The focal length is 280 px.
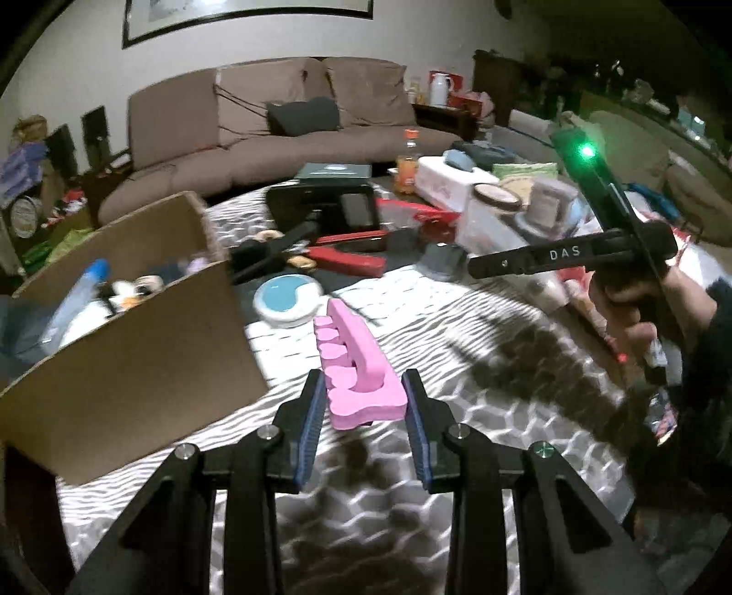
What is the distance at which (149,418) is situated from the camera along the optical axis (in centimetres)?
17.0

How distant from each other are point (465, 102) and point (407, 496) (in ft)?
8.17

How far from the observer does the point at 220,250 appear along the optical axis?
0.538 ft

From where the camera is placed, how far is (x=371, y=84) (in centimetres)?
136.6

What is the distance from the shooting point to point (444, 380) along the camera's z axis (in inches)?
10.88

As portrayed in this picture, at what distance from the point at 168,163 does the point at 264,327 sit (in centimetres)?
135.4

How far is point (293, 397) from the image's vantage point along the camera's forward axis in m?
0.26

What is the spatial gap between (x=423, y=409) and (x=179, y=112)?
1752 millimetres

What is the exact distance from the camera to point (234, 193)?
100.5cm

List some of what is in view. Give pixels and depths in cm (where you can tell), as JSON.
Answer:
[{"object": "box", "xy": [137, 357], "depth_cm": 14.1}, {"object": "pink foam", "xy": [354, 362]}]

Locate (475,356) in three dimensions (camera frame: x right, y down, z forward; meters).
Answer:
(0.124, 0.056, 0.299)

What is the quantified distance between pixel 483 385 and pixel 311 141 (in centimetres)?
124.6

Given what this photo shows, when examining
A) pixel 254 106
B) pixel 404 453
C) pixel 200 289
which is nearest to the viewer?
pixel 200 289

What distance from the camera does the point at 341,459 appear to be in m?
0.21

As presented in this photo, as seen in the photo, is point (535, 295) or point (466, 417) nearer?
point (466, 417)

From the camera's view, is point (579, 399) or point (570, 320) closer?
point (579, 399)

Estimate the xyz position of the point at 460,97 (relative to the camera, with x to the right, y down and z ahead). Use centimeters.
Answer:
(75.8, -167.2, 170.5)

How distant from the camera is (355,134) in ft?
4.08
